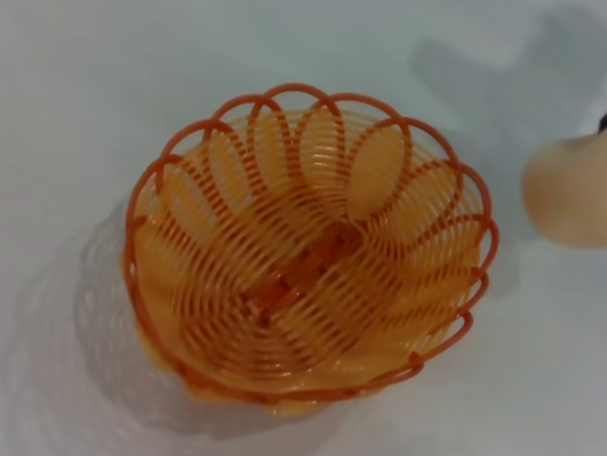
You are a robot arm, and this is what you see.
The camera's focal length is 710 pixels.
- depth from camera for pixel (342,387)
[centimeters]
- 24.5 centimeters
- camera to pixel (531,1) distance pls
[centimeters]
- 55.9 centimeters
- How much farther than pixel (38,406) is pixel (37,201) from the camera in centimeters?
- 5.0 centimeters
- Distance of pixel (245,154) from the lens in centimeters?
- 30.7 centimeters
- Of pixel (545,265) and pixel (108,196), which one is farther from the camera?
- Pixel (545,265)
